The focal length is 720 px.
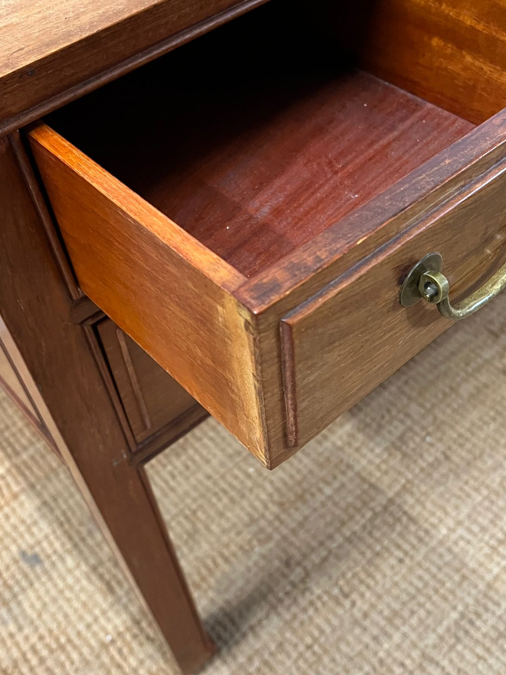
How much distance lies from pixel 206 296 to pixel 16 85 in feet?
0.41

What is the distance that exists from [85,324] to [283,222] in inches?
5.3

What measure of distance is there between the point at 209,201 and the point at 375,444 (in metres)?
0.56

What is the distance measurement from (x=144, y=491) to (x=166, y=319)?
275mm

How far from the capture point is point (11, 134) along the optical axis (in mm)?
320

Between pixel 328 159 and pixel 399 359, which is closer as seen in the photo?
pixel 399 359

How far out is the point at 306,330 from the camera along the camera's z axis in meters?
0.28

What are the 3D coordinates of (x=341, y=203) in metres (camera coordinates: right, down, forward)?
(0.05, -0.08, 0.45)

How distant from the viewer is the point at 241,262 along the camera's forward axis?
0.42 m

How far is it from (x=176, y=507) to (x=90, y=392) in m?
0.47

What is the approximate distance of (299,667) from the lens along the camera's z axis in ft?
2.53

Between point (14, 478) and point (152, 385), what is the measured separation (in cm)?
51

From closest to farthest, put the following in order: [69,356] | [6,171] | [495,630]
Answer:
[6,171]
[69,356]
[495,630]

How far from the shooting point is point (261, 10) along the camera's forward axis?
22.7 inches

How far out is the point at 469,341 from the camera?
102 centimetres

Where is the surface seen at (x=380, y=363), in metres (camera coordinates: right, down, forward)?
(0.06, 0.01, 0.35)

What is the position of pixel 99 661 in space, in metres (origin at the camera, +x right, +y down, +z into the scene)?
(-0.17, 0.35, 0.79)

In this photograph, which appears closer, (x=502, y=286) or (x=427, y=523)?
(x=502, y=286)

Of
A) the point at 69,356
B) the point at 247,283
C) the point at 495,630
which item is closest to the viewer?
the point at 247,283

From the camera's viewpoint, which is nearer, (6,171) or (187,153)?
(6,171)

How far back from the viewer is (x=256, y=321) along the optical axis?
26 centimetres

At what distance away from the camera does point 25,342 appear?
401 mm

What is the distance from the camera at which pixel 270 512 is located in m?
0.88
